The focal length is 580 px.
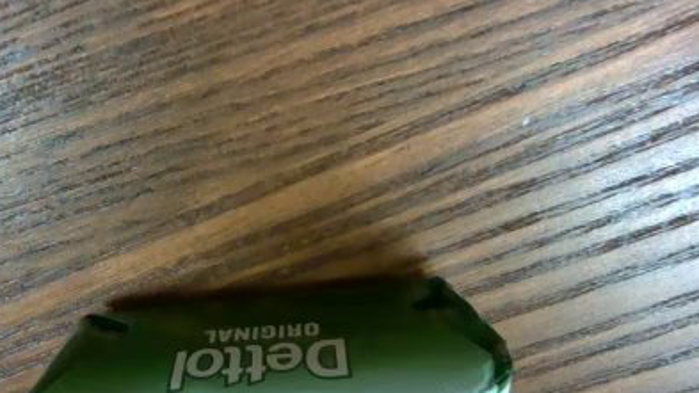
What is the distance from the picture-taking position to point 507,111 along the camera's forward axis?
77mm

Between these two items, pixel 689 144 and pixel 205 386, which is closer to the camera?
pixel 205 386

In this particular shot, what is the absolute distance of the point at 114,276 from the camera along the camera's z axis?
81mm

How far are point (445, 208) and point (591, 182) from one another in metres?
0.020

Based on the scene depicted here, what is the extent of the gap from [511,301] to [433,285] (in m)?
0.014

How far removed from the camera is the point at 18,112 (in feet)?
0.231

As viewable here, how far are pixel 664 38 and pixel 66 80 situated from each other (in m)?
0.074

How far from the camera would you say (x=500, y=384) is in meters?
0.063

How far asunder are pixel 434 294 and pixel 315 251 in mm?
18

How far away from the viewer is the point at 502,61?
0.244ft

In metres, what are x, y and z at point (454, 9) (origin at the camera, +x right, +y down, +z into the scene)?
(0.012, -0.022, 0.071)

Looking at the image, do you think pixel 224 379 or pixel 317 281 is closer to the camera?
pixel 224 379

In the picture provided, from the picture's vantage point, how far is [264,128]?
0.244ft

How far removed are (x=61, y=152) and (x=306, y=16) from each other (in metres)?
0.036

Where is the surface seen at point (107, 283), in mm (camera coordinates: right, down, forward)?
(-36, 13, 81)

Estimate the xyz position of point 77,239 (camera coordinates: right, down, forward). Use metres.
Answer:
(-0.039, 0.006, 0.078)

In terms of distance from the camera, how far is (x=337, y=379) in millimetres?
62

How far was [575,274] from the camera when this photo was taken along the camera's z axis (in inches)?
3.44

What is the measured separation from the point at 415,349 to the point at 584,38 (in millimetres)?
43

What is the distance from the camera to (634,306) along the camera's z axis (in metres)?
0.090
